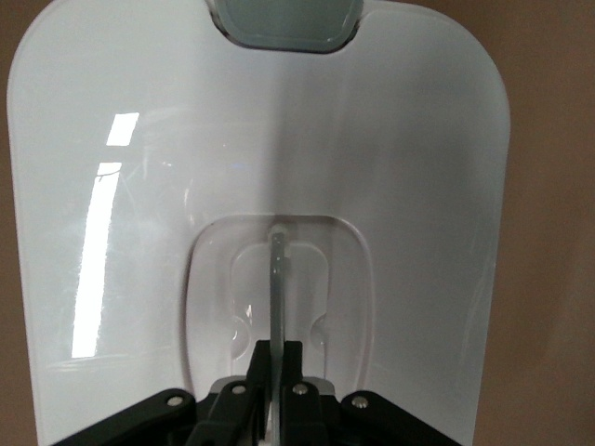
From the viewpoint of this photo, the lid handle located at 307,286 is 22.1 centimeters away.
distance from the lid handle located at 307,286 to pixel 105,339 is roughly 12.2 centimeters
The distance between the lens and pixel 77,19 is 17.6 centimeters.
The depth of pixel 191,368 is 21.4 centimeters.
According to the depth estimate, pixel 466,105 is 22.1 centimeters from the camera.
